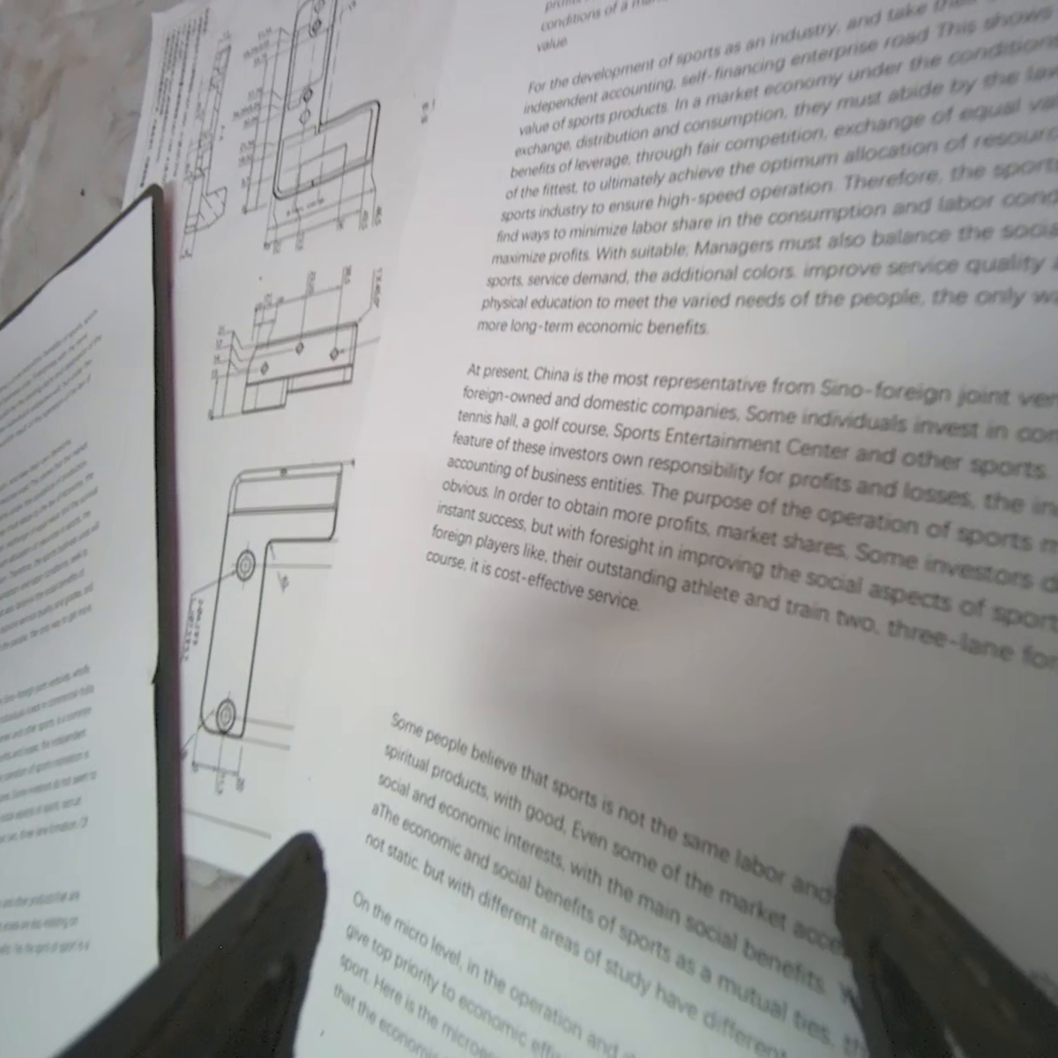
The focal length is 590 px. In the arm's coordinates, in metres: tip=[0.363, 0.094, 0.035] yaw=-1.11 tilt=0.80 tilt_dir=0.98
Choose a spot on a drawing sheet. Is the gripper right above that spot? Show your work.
Drawing sheet: at (287, 93)
Going straight down, the gripper lands at: (626, 828)
Error right in the image ≈ -0.116 m
Error up in the image ≈ 0.204 m
Image right, in the arm's axes = (cos(yaw), sin(yaw)) = (cos(-1.11), sin(-1.11)) = (0.445, -0.896)
Image up, in the arm's axes = (-sin(yaw), cos(yaw)) = (0.896, 0.445)
Move = error right × image right + error up × image up = -0.116 × (0.445, -0.896) + 0.204 × (0.896, 0.445) = (0.131, 0.195) m
Target = tip + move = (0.363, 0.094) + (0.131, 0.195) = (0.494, 0.289) m
Length of the move = √(0.131² + 0.195²) = 0.235 m
Lined up (within 0.02 m)? 0.235 ≥ 0.02, so no
